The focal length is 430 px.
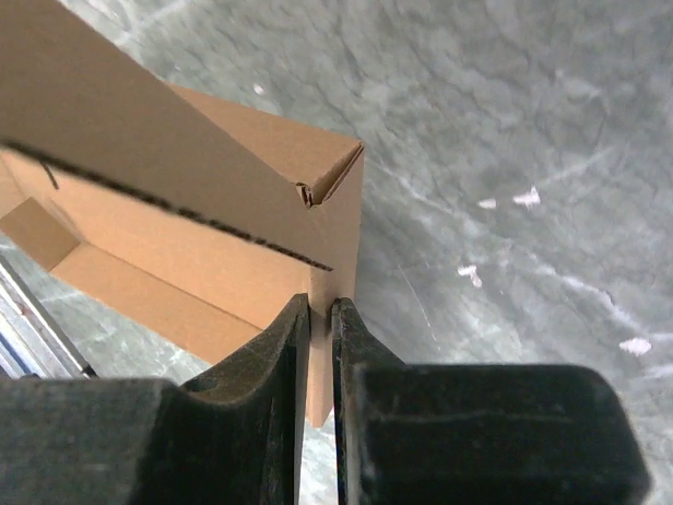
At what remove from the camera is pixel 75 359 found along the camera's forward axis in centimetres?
33.2

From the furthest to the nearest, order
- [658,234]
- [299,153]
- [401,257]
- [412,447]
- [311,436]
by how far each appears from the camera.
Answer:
[311,436], [401,257], [658,234], [299,153], [412,447]

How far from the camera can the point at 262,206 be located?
0.292 feet

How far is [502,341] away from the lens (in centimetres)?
19.9

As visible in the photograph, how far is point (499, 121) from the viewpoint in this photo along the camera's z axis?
170mm

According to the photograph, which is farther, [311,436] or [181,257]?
[311,436]

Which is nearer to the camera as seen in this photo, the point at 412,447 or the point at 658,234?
the point at 412,447

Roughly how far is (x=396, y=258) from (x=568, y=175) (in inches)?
3.18

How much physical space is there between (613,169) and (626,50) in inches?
1.63

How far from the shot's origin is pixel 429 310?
20.7cm

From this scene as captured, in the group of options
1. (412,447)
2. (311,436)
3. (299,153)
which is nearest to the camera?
(412,447)

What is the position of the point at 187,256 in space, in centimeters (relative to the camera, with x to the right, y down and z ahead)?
(-7.6, 0.2, 21.9)

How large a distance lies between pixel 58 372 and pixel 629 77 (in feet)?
1.360

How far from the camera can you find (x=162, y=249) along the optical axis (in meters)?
0.229

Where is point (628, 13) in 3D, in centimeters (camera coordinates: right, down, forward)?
(10.0, -8.2, 14.4)

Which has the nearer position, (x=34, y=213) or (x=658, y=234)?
(x=658, y=234)

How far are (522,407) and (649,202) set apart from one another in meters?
0.168

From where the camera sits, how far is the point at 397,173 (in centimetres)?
19.2

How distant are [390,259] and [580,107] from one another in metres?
0.100

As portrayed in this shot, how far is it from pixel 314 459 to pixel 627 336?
0.623 ft

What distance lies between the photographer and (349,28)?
0.590 feet

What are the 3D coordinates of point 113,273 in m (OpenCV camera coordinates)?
(-0.135, 0.013, 0.259)

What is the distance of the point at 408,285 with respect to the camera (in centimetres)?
20.7
